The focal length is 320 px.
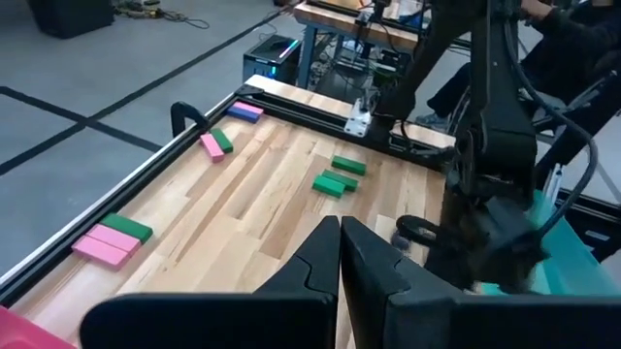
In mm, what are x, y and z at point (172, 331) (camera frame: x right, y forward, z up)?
(-16, 35, -17)

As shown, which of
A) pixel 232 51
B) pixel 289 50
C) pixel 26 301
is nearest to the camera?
pixel 26 301

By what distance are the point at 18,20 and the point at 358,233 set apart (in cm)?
392.7

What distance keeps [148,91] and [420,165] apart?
7.287ft

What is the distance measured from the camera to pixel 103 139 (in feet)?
6.085

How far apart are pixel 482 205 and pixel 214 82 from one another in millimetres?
2540

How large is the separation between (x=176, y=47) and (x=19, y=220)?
206.7 cm

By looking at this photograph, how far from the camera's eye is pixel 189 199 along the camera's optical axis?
1.811ft

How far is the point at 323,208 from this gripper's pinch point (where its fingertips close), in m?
0.483

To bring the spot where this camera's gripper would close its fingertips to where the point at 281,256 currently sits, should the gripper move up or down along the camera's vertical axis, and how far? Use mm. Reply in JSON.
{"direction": "down", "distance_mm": 107}

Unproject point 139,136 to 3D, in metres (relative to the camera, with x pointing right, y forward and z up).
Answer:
(-1.067, 1.924, 0.252)

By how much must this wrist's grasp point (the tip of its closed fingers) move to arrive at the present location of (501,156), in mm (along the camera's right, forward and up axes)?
(196, 232, 42)

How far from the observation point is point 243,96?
80.4cm

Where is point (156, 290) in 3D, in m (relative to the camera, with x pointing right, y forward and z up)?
(-0.212, 0.425, -0.154)

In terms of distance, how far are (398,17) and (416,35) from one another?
0.577 ft

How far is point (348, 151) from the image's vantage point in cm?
73.9

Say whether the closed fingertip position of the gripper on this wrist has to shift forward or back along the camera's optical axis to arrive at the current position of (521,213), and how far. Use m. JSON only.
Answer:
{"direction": "forward", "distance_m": 0.217}

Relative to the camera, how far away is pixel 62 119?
1917 mm

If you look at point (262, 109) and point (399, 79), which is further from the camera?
point (262, 109)

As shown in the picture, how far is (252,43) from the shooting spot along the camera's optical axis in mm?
3279

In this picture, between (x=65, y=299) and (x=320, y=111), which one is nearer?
(x=65, y=299)

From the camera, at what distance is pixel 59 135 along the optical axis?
5.949ft

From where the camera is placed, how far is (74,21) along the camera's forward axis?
266.1cm

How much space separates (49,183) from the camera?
1.551 meters

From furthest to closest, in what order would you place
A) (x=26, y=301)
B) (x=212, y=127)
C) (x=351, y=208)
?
(x=212, y=127) → (x=351, y=208) → (x=26, y=301)

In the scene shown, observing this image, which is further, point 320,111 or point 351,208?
point 320,111

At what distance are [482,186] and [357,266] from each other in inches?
12.65
